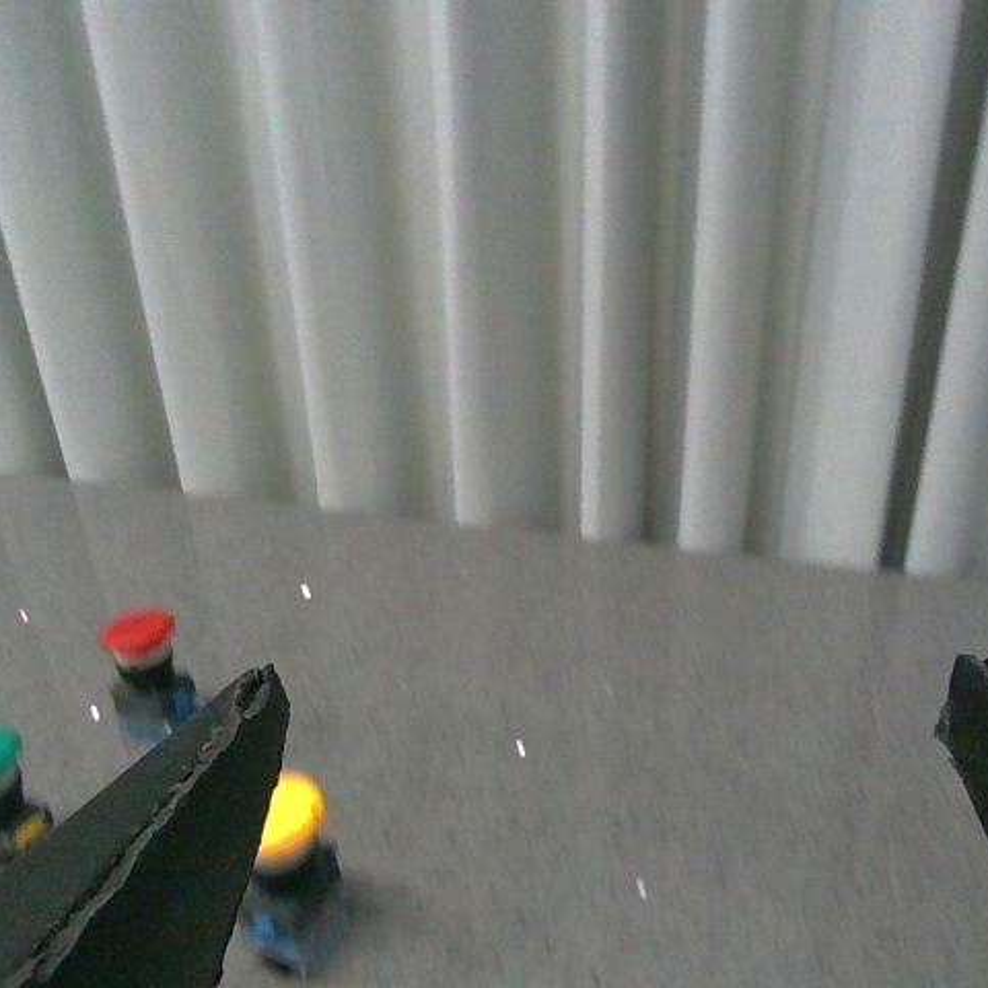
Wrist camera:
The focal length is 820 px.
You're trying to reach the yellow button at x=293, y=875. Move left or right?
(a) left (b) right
(a) left
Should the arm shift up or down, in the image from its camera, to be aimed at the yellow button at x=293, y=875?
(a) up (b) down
(b) down
